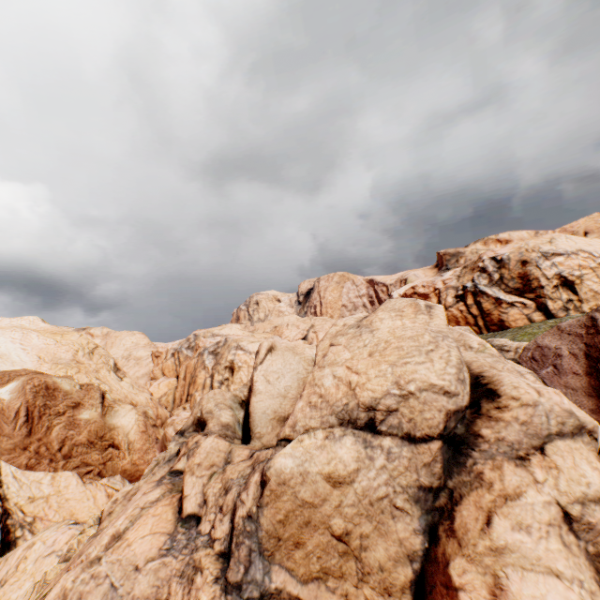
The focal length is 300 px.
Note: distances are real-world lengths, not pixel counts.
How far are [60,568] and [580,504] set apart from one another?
48.3 feet

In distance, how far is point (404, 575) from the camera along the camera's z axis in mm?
3445

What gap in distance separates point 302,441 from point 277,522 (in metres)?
1.11

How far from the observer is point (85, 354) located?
118ft

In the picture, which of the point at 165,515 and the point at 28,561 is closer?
the point at 165,515

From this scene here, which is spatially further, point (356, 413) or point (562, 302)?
point (562, 302)

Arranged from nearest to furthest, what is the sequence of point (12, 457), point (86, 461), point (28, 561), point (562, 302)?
point (28, 561)
point (12, 457)
point (86, 461)
point (562, 302)

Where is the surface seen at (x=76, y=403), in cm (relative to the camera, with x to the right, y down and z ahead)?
(-2059, 954, 2762)

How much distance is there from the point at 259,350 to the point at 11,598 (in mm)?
16632

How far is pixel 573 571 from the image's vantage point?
2.51m

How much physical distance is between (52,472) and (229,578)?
2939 centimetres

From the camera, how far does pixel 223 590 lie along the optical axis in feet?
12.9

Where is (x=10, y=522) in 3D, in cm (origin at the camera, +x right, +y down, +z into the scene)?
(-1878, 1446, 1948)

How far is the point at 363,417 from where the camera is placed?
4.09 m

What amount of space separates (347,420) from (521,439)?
2004 millimetres

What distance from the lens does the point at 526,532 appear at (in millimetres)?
2748

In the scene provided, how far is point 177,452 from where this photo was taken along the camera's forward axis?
27.5ft

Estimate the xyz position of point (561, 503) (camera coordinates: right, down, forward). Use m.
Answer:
(2.43, 1.90, 2.80)

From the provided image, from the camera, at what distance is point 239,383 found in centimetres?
4825

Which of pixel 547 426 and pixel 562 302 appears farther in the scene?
pixel 562 302

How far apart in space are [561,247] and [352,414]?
6078 centimetres

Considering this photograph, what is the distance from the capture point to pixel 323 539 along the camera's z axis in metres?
3.88

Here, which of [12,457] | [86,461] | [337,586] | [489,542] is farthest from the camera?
[86,461]
